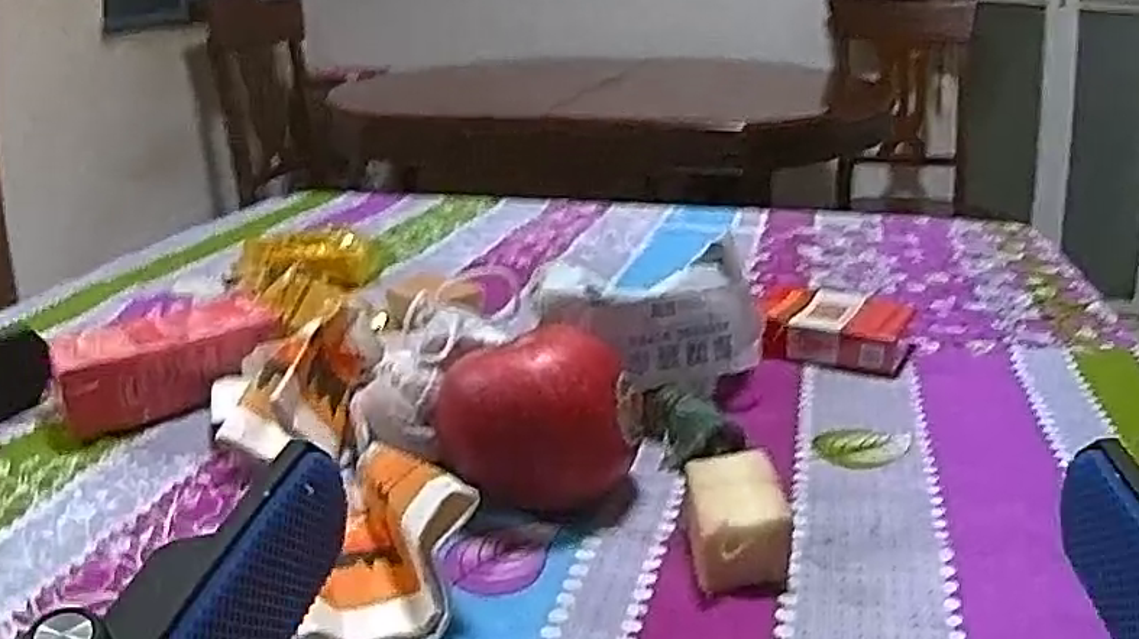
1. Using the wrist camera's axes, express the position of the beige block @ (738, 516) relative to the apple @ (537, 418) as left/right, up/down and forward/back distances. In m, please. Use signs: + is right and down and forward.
[0.072, 0.026, -0.031]
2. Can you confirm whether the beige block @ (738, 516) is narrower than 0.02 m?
No
